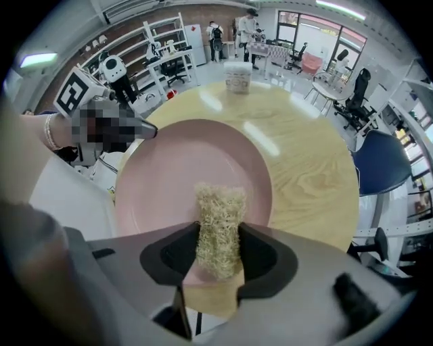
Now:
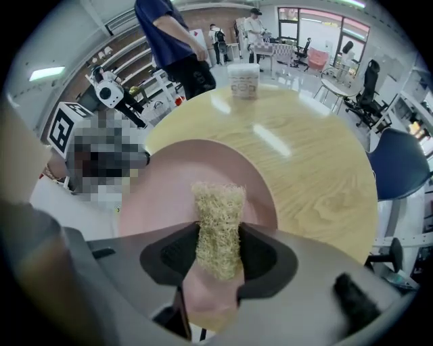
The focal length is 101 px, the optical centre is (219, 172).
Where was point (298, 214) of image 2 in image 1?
[284, 192]
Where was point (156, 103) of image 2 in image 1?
[148, 95]
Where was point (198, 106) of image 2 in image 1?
[193, 97]
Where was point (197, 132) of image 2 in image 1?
hidden
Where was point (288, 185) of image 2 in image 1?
[275, 166]
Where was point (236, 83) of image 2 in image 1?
[230, 78]
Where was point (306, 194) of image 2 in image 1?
[291, 175]
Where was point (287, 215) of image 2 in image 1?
[275, 192]
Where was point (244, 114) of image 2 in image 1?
[236, 106]
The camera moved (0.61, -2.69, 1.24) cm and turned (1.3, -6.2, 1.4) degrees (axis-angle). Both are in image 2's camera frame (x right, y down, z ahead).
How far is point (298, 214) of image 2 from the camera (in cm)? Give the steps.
In image 1: (284, 192)
Lens distortion: too large to triangulate
Estimated depth ≈ 11.3 cm
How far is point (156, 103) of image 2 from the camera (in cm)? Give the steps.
In image 1: (148, 95)
Lens distortion: too large to triangulate
Estimated depth ≈ 111.9 cm
